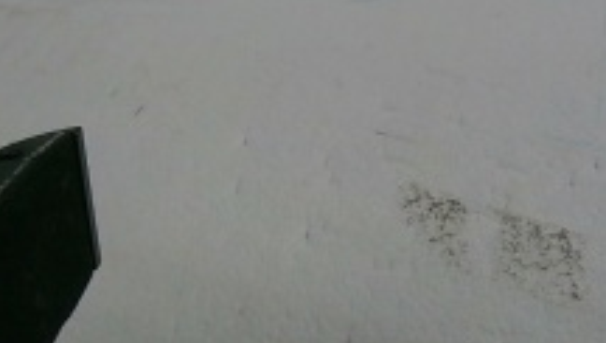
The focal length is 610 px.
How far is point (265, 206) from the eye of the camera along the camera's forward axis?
0.183 meters

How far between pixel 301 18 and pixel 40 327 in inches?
7.05

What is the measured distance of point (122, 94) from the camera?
220 mm

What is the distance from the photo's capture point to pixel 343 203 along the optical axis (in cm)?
18.0

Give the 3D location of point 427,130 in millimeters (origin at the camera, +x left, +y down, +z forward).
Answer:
(-40, -13, 194)

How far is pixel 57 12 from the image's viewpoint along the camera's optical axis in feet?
0.841

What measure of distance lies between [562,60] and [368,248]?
100 mm

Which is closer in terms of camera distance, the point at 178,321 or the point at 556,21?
the point at 178,321

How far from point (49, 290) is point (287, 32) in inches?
6.62

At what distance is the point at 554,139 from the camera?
0.186m

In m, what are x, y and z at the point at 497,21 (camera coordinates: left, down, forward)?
(-0.073, -0.056, 0.222)

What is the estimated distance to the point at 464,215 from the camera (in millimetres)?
173

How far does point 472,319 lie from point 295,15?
0.136 meters

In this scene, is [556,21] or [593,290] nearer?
[593,290]

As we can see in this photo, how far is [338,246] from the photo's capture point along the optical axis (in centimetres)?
17.2

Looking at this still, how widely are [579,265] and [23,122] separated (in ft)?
0.606

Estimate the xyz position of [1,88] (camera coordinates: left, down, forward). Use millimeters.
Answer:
(113, -31, 230)

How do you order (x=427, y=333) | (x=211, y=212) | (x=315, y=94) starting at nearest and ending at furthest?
(x=427, y=333) < (x=211, y=212) < (x=315, y=94)

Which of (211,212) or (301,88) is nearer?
(211,212)

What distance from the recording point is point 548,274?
159mm

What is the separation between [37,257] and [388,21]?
0.178 m

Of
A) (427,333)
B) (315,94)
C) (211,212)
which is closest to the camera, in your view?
(427,333)

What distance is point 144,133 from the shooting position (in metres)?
0.207
